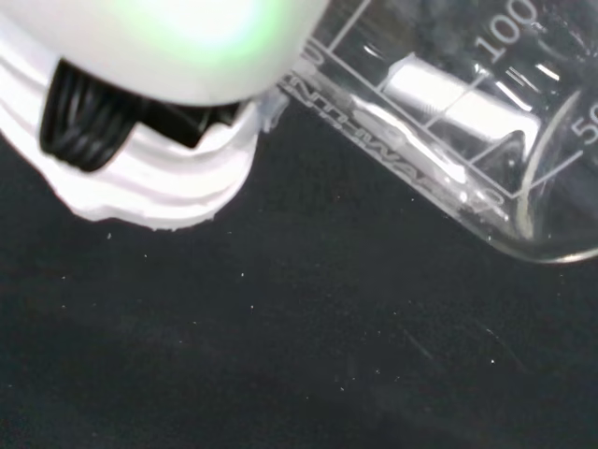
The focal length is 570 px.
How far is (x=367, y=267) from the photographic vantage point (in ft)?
0.799

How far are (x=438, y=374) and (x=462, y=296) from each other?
37mm

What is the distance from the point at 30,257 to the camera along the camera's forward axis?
0.649 ft

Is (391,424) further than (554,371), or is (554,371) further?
(554,371)

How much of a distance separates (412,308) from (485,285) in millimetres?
41

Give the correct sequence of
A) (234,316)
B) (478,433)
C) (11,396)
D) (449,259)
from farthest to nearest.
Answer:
(449,259) > (478,433) > (234,316) > (11,396)

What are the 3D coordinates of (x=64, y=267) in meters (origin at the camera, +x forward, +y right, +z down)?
(0.201, -0.083, 0.015)

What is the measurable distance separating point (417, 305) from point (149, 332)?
0.112 meters

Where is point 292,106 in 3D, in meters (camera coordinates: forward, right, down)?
(0.256, -0.004, -0.054)

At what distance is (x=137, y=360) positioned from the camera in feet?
0.654

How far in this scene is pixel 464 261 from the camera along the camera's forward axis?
0.262 meters

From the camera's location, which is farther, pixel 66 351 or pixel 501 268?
pixel 501 268

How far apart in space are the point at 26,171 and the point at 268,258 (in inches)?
3.70

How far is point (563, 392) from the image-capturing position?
0.258 m

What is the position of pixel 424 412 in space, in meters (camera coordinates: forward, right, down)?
(0.231, 0.049, 0.075)

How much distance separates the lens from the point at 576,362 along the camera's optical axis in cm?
26.6

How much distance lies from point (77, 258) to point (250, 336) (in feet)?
0.225

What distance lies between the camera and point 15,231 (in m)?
0.199

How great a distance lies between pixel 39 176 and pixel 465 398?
18.9 cm

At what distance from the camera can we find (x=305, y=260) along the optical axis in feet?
0.768

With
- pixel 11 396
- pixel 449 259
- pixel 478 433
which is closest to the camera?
pixel 11 396

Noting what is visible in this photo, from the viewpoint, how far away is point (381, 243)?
0.819 ft

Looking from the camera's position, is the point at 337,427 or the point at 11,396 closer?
the point at 11,396
